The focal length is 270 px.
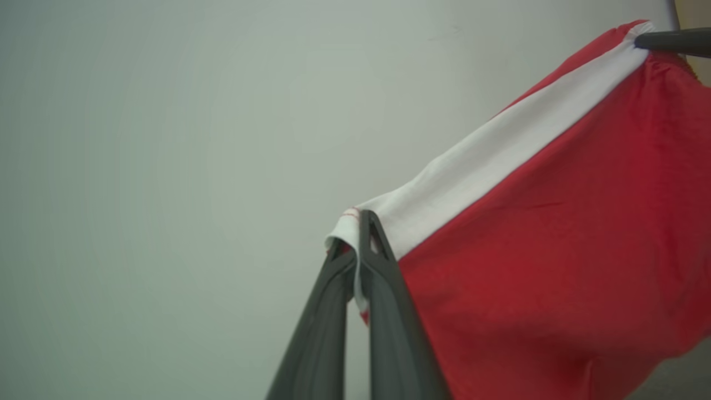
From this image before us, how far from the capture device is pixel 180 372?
376mm

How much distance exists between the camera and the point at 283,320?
398mm

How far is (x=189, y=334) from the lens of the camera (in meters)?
0.385

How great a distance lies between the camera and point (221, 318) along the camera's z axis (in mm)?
385

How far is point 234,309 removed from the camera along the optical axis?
388 mm

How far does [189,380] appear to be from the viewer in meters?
0.372
